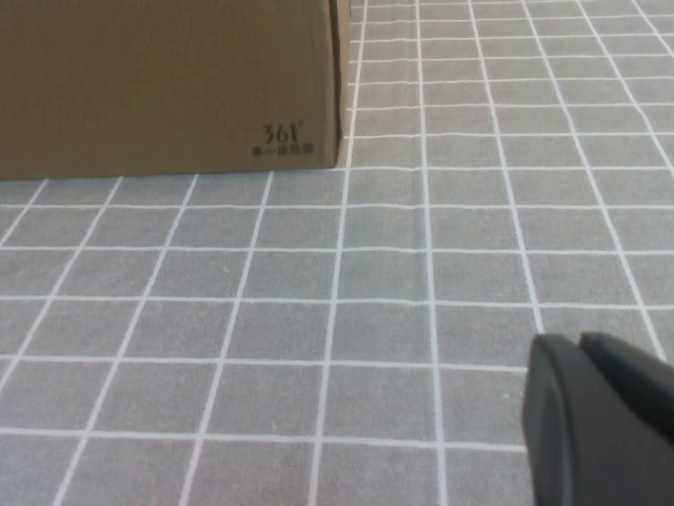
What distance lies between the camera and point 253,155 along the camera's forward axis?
39.5 cm

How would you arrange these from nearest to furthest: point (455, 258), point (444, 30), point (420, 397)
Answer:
point (420, 397) → point (455, 258) → point (444, 30)

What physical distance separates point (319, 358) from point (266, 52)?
0.567ft

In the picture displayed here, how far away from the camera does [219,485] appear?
0.241 meters

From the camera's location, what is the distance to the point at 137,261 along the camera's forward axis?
0.343m

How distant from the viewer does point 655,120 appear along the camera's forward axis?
419 mm

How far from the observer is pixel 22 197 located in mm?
395

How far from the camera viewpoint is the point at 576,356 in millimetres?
102

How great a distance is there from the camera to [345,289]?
1.042 ft

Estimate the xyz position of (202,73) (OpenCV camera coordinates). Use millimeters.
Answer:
(-70, -105, 357)

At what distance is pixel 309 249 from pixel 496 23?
328 millimetres

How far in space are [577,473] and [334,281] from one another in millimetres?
230

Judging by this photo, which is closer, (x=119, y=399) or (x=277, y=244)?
(x=119, y=399)

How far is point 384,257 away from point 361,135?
127 mm

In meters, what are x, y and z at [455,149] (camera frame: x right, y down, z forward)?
(0.082, -0.071, 0.408)

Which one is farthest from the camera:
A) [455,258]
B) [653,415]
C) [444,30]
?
[444,30]

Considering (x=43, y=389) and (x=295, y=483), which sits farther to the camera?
(x=43, y=389)

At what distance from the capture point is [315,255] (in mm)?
338

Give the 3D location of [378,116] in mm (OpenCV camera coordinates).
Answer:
(35, -101, 446)

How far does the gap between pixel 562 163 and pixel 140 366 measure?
0.888ft

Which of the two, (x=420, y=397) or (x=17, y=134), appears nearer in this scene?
(x=420, y=397)

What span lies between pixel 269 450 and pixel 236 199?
17.4cm

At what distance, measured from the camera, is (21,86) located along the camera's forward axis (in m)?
0.367
